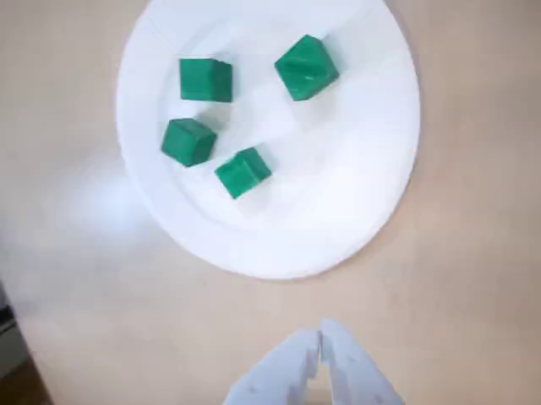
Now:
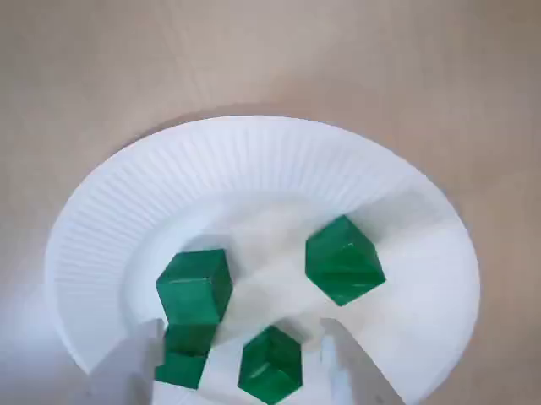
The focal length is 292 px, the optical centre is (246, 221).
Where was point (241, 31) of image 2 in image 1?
out of view
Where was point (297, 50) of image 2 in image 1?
out of view
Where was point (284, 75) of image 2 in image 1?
out of view
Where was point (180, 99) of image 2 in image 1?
out of view
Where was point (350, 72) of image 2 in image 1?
out of view
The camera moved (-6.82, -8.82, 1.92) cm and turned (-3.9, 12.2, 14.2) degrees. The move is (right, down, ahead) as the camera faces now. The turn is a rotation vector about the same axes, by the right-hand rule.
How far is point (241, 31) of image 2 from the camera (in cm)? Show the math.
Match in image 1: out of view, so can't triangulate
Estimated depth ≈ 10.1 cm
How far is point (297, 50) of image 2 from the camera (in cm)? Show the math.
Match in image 1: out of view, so can't triangulate
Estimated depth ≈ 10.3 cm
